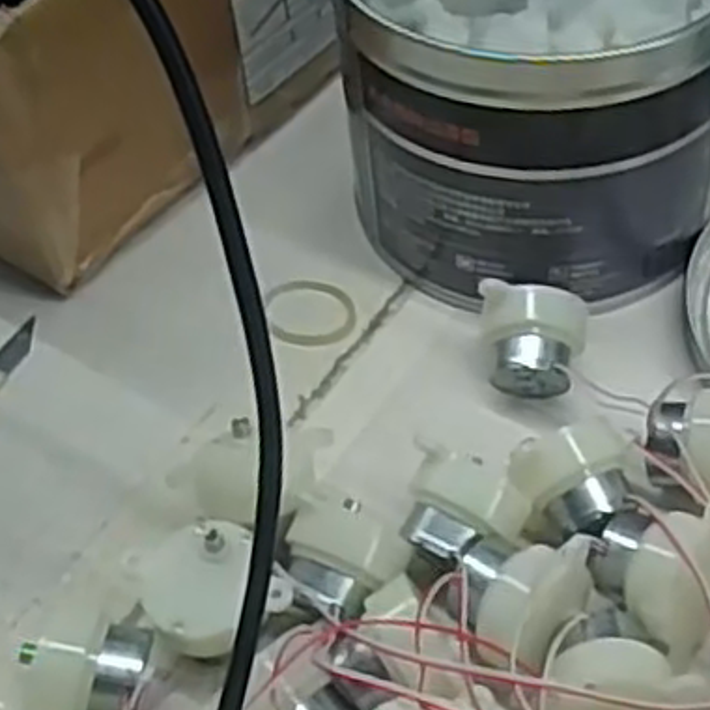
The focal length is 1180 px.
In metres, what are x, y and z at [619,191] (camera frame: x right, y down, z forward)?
(0.081, -0.050, 0.358)

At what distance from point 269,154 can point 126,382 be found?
0.359 feet

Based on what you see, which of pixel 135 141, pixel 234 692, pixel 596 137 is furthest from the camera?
pixel 135 141

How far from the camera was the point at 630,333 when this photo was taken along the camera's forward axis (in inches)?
14.57

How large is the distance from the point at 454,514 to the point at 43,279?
0.169 meters

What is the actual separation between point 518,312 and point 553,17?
13.1 cm

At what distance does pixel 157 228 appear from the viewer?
0.420 meters

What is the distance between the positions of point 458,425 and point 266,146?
0.146 m

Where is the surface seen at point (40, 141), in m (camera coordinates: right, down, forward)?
(-0.092, -0.063, 0.351)

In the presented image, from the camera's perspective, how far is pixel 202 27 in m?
0.389

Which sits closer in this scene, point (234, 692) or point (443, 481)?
point (234, 692)

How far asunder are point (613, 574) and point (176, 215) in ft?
0.681

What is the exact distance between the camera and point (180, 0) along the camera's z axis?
37.6 cm

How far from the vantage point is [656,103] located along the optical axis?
343mm

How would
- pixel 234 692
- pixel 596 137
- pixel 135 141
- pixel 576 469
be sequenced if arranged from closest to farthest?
pixel 234 692, pixel 576 469, pixel 596 137, pixel 135 141

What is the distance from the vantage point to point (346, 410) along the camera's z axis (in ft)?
1.193

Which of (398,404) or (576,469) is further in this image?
(398,404)

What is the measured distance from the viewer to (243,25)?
40.6 cm

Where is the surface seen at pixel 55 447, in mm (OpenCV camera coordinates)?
(-90, 28, 366)

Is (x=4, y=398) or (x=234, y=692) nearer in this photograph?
(x=234, y=692)

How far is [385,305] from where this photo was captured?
38.8 cm

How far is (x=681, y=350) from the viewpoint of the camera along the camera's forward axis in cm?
36.7

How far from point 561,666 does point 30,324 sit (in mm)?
214
